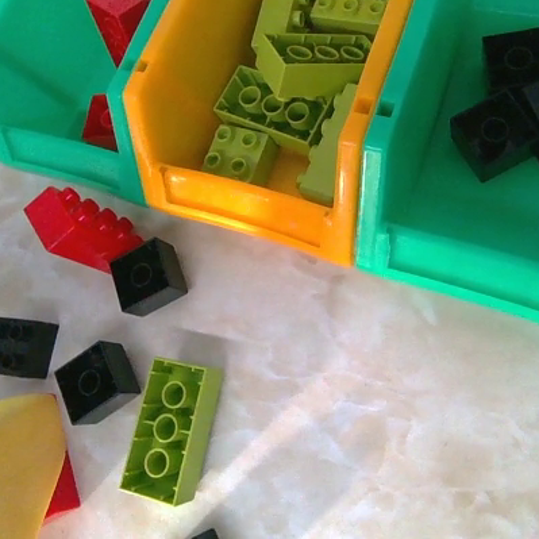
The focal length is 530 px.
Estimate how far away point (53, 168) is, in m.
0.315
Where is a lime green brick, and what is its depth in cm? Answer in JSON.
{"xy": [181, 393], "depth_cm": 27.2}
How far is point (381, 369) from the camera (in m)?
0.261
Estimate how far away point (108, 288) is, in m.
0.317
